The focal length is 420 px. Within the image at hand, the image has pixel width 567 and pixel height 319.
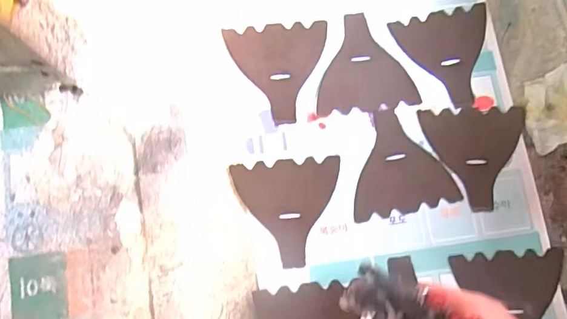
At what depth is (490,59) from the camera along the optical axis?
582 millimetres

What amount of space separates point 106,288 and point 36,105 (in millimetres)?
261

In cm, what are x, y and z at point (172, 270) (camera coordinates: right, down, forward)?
(-14.2, 14.1, 53.6)

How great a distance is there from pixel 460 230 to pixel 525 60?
0.834 feet

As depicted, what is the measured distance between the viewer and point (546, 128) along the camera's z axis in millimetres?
562

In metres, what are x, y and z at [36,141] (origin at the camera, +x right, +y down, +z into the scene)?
(-0.330, -0.024, 0.562)

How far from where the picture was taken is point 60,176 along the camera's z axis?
1.829ft

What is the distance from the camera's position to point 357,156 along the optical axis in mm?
556

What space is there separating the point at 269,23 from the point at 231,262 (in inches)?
12.74

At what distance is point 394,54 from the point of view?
57.9 centimetres

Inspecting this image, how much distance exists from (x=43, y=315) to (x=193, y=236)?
20.9 cm

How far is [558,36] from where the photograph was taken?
1.921 ft

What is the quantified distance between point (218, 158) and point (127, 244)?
0.530ft

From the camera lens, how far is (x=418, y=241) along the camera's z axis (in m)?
0.542

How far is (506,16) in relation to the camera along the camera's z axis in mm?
595

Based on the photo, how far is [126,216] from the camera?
54.9 cm

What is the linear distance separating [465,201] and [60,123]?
54.8 centimetres

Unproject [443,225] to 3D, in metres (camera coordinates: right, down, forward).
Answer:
(0.207, 0.085, 0.544)
